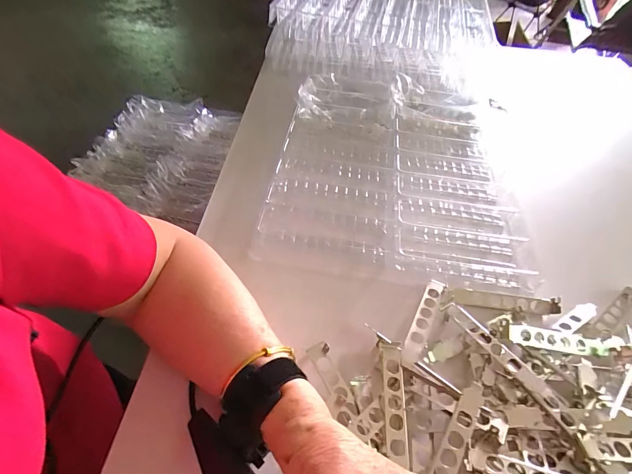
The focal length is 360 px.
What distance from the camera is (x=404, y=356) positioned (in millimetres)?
334

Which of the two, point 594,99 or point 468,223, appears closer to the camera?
point 468,223

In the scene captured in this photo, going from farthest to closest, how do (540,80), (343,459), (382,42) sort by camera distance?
(540,80) > (382,42) > (343,459)

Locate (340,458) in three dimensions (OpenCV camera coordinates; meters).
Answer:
(0.014, 0.128, 0.201)

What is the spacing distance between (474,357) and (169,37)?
2.625m

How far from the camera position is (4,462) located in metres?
0.194

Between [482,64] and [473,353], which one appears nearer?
[473,353]

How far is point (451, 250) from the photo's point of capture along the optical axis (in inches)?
17.62

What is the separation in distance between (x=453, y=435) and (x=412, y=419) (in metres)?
0.035

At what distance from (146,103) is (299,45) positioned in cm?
42.7

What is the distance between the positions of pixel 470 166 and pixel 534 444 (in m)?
0.385

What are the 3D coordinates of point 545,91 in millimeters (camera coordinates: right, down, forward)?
(614, -388, 945)

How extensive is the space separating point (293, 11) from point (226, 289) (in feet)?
2.060

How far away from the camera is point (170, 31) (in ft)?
7.634

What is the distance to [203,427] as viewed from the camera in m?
0.271

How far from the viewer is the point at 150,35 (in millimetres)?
2272

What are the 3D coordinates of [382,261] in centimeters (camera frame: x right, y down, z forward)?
(8.2, 3.0, 43.2)

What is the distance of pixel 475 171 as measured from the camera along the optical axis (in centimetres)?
55.6

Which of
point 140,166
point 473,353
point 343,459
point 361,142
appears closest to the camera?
point 343,459

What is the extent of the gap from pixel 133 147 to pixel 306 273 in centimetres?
61.3

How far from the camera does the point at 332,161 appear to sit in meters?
0.540

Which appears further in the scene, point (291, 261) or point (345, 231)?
point (345, 231)

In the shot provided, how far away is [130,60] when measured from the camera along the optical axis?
216.4 centimetres
